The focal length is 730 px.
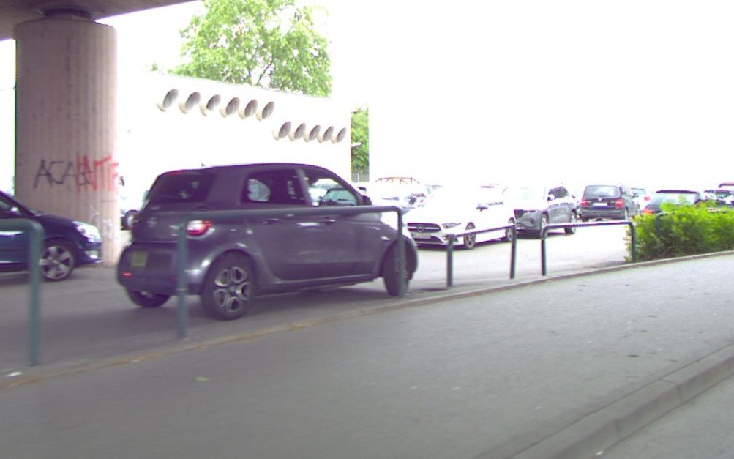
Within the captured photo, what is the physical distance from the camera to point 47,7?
1275cm

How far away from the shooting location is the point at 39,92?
1226cm

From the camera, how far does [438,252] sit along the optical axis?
16536 millimetres

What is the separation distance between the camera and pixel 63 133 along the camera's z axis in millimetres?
12349

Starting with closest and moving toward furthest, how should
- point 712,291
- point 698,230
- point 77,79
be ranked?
1. point 712,291
2. point 77,79
3. point 698,230

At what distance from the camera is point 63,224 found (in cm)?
1052

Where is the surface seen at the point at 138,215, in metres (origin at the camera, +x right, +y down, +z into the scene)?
(-2.42, -0.13, 7.46)

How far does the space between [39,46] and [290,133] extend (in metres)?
30.6

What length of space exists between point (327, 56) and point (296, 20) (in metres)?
4.98

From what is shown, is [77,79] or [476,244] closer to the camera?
[77,79]

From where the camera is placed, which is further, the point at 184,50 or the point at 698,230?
the point at 184,50

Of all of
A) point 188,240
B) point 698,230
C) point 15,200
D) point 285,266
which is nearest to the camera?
point 188,240

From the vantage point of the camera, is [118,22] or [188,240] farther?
[118,22]

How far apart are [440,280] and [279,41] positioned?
47480 mm

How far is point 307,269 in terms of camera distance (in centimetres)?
761

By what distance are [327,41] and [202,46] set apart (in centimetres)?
1031

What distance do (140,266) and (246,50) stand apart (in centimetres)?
5771

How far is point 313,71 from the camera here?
59.5 meters

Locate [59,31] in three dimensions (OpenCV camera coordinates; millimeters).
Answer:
(-5521, -3396, 12211)

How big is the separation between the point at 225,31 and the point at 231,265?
5155 cm

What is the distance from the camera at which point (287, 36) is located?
188 feet

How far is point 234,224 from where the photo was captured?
6951 mm

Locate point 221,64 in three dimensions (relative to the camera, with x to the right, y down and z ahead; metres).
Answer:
(-11.39, -12.24, 54.72)
